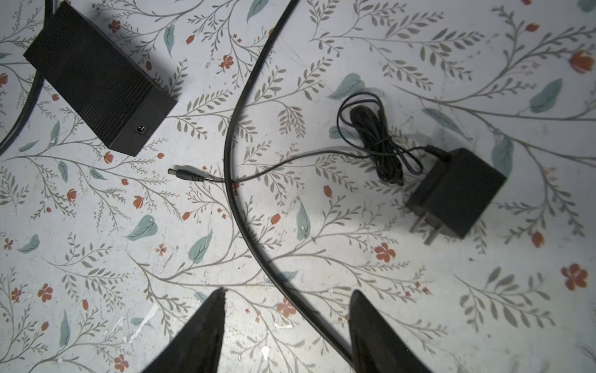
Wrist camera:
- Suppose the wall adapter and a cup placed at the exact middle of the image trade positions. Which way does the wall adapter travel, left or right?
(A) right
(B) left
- B
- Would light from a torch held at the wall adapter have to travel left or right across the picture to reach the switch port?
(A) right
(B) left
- B
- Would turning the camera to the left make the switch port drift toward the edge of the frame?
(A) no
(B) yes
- A
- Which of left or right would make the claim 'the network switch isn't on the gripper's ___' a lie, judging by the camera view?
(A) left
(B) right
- A
